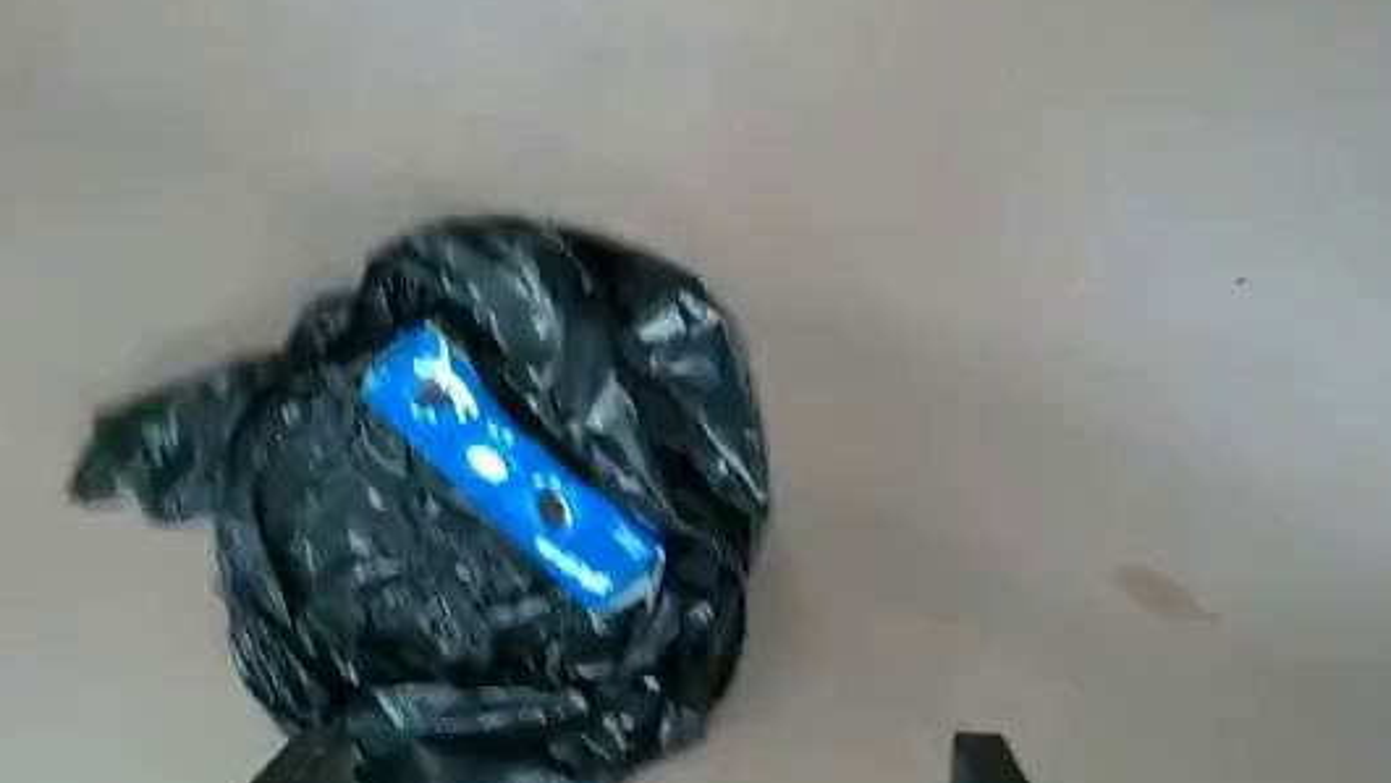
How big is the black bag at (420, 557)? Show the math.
Actual size ≈ 36.6 cm
Opposite edges: (260, 702), (713, 296)
Apparent size = √((713 − 260)² + (702 − 296)²) = 608 px
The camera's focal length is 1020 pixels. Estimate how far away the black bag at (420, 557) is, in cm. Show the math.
Depth = focal length × actual size / apparent size = 1020 × 36.6 / 608 = 61.4 cm
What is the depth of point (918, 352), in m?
0.583
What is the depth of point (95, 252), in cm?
57.3
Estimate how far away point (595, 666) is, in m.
0.624
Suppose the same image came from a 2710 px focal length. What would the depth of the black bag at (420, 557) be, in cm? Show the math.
Depth = focal length × actual size / apparent size = 2710 × 36.6 / 608 = 163.1 cm
